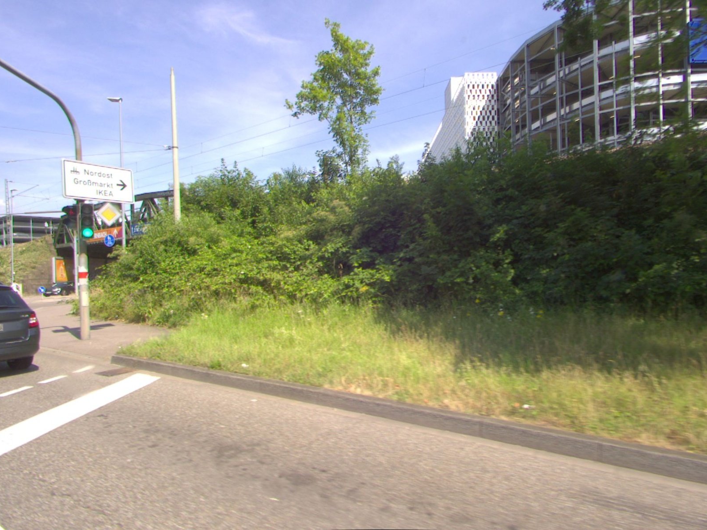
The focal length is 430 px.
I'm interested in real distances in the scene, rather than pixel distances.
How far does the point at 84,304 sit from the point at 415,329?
13.8 m

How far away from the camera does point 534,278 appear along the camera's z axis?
931cm

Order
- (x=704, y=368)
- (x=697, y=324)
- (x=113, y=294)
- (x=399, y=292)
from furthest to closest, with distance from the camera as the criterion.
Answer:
(x=113, y=294)
(x=399, y=292)
(x=697, y=324)
(x=704, y=368)

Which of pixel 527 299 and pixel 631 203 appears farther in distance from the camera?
pixel 631 203

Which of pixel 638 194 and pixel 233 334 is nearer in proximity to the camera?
pixel 233 334

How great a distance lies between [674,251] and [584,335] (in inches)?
141

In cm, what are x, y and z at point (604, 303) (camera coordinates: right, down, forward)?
(511, 75, 854)

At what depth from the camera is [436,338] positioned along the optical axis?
25.2 ft

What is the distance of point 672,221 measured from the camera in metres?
9.35

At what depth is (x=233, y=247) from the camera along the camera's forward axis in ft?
50.4

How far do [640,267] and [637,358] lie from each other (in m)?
3.66

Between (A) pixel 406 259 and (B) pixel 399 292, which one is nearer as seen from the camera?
(B) pixel 399 292

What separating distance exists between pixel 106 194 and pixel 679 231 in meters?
13.3

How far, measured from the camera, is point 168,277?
48.4 ft

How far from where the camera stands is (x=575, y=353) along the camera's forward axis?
6451mm

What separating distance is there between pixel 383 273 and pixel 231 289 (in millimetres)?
4500

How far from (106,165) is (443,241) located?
27.8 ft

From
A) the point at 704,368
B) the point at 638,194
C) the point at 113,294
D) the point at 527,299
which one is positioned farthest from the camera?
the point at 113,294

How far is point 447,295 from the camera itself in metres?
9.57

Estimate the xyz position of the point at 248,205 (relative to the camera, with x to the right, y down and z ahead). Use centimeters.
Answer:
(-570, -311, 2405)

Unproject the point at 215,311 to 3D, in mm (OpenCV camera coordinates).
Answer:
(-3370, 1092, 10844)

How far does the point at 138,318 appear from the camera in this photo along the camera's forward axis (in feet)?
46.7

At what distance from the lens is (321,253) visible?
1302cm
